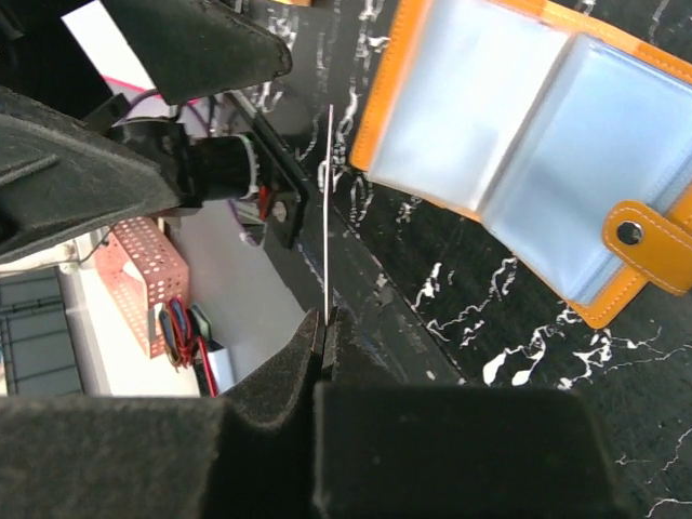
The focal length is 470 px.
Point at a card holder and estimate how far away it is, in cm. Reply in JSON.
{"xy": [608, 145], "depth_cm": 18.1}
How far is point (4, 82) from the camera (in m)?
0.176
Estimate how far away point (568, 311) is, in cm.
22.2
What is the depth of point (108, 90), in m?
0.218
